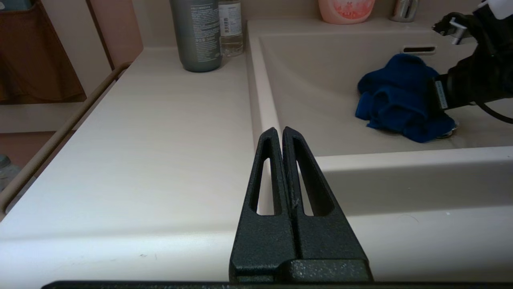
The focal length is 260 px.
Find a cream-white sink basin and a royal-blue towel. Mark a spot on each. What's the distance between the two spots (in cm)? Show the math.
Cream-white sink basin: pixel (320, 100), depth ≈ 47.6 cm
Royal-blue towel: pixel (400, 98), depth ≈ 38.7 cm
Offset across the image ≈ 9.9 cm
Depth offset = 47.6 - 38.7 = 8.9 cm
Straight-line distance = √(offset across the image² + depth offset²) = √(9.9² + 8.9²) = 13.3 cm
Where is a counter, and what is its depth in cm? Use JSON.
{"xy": [140, 141], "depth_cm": 31.1}
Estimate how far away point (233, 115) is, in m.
0.35
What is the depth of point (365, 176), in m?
0.18
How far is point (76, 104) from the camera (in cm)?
64.2
